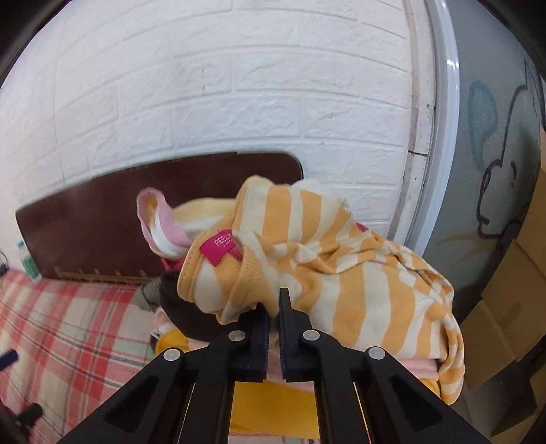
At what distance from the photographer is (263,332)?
8.8cm

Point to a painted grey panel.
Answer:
(485,137)

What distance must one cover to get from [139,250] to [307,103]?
1.230 ft

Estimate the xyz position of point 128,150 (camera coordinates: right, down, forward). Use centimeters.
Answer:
(-23.3, -14.1, 25.8)

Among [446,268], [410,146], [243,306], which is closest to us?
[243,306]

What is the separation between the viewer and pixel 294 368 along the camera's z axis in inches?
2.67

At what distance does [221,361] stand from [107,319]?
0.383m

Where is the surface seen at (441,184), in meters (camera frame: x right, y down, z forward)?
(0.299, -0.096, 0.281)

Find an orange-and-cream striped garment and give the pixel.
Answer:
[341,273]

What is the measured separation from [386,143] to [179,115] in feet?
1.025

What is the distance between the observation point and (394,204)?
33.6 centimetres

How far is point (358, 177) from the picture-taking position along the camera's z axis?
12.14 inches

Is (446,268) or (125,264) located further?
(446,268)

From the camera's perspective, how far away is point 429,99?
211 mm

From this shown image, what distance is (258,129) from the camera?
10.35 inches

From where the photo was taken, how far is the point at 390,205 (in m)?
0.337

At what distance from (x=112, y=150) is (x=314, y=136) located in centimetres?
32.7

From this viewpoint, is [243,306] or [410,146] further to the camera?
[410,146]

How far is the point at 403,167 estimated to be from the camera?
293 mm
